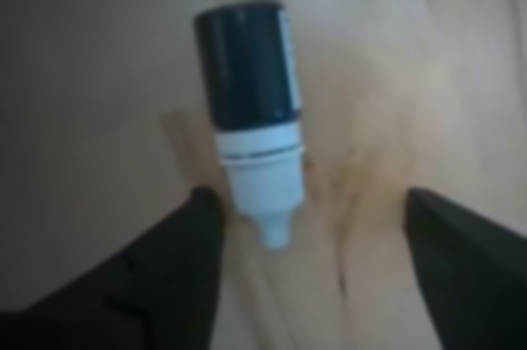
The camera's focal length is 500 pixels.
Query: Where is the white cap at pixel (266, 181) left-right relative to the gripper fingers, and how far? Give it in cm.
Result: 1.1 centimetres left, more or less.
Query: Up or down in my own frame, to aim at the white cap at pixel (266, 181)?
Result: Up, in its own frame.
